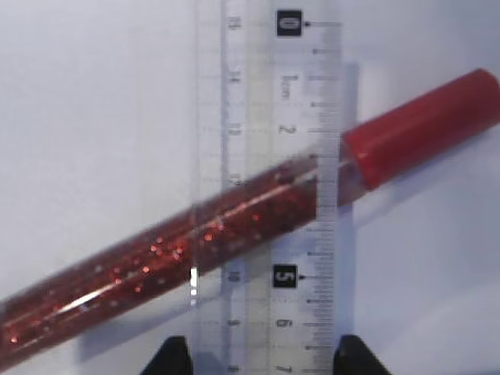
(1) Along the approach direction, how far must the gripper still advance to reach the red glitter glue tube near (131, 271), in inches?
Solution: Still 0.3 inches.
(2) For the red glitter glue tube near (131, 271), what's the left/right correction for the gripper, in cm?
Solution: Just about 2.8 centimeters left.
